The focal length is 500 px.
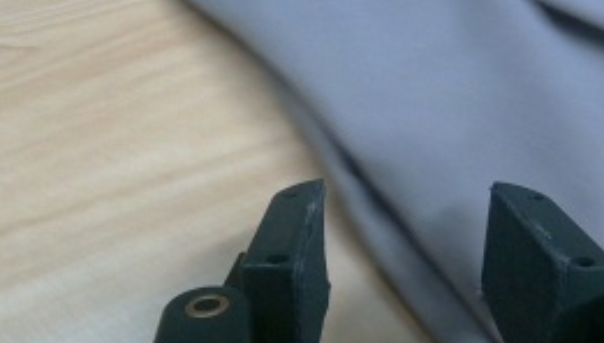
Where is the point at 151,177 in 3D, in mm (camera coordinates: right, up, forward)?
(-41, -2, 144)

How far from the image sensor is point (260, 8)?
17.2 cm

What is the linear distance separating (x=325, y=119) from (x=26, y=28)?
0.361 ft

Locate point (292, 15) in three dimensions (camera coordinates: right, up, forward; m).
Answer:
(-0.002, 0.050, 0.166)

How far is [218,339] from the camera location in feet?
0.208

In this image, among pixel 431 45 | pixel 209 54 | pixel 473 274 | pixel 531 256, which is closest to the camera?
pixel 531 256

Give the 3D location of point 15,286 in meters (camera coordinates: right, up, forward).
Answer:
(-0.068, -0.028, 0.127)

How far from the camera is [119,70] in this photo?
166 millimetres

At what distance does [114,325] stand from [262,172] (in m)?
0.054

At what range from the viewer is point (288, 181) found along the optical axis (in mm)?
142

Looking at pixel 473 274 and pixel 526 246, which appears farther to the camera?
pixel 473 274

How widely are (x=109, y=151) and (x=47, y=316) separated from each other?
4.8 centimetres

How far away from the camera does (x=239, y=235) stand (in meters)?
0.133

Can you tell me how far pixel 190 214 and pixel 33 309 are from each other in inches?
1.65

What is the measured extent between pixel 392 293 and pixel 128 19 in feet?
0.419

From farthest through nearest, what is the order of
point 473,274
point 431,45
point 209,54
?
point 209,54
point 431,45
point 473,274

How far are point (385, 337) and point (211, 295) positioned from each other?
0.197 feet

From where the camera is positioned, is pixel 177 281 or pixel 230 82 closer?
pixel 177 281

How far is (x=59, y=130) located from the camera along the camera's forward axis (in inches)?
6.04

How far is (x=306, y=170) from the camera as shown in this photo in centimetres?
14.2

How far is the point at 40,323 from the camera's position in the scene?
0.398ft

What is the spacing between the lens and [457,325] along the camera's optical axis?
0.372 ft

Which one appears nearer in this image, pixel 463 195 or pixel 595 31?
pixel 463 195
